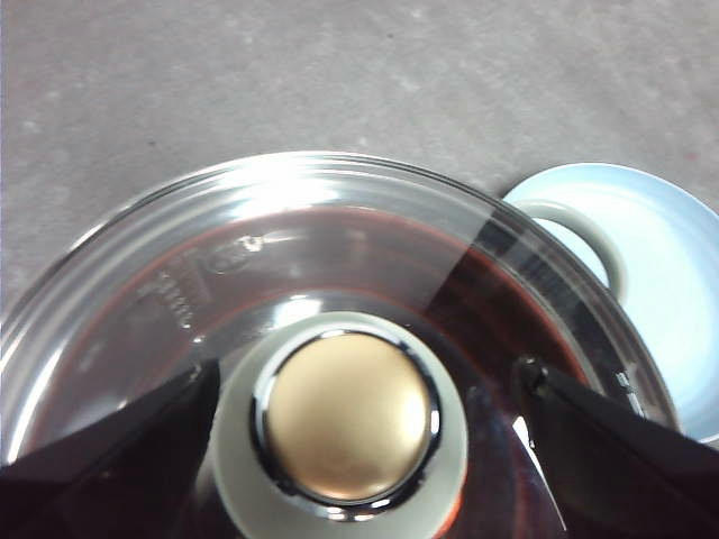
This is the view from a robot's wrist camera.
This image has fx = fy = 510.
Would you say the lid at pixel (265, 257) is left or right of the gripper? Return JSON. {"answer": "left"}
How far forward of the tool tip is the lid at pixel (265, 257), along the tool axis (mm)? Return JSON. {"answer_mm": 106}
